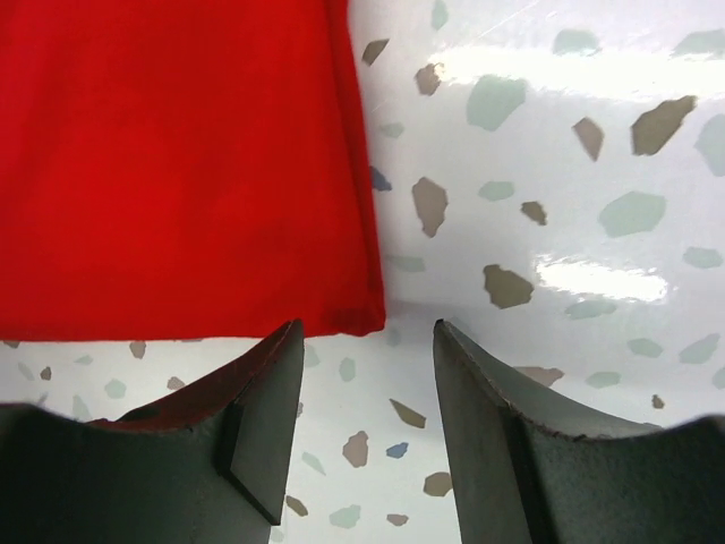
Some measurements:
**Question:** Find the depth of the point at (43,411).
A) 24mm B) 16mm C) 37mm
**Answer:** C

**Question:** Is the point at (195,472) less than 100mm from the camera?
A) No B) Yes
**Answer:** B

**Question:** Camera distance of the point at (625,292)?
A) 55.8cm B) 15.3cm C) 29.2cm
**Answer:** B

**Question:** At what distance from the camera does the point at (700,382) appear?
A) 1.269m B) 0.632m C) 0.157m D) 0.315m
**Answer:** C

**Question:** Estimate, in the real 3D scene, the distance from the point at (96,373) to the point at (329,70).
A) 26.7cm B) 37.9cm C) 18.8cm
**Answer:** C

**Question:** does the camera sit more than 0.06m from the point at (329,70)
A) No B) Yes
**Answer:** B

